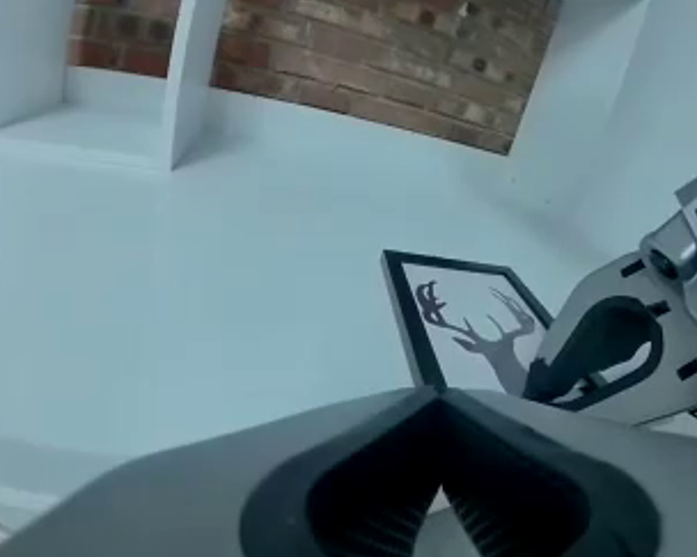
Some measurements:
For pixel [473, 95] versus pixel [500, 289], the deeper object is pixel [473, 95].
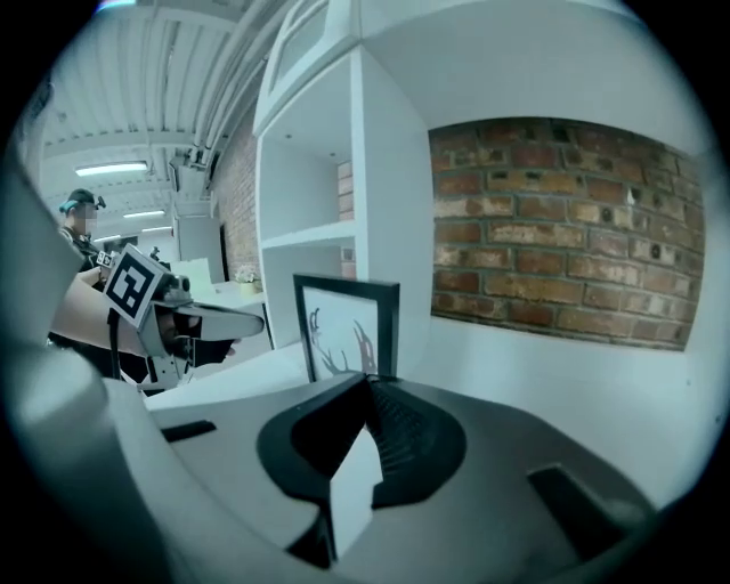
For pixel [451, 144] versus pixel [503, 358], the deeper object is pixel [451, 144].
